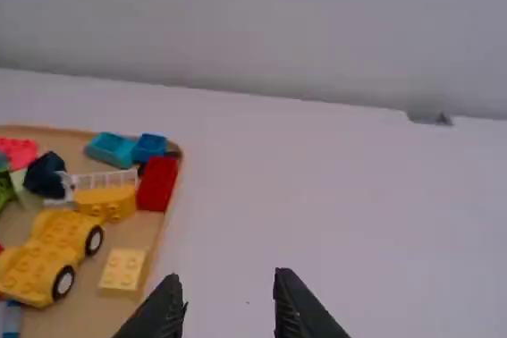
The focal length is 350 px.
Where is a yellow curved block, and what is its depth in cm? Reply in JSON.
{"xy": [105, 201], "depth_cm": 34.8}
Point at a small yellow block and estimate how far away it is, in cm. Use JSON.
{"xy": [123, 270], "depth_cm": 30.8}
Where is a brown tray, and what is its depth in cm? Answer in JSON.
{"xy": [97, 325], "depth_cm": 28.9}
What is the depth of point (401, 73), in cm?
54.1
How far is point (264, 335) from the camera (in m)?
0.29
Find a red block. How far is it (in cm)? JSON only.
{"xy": [156, 183], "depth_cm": 38.2}
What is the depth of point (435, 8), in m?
0.47
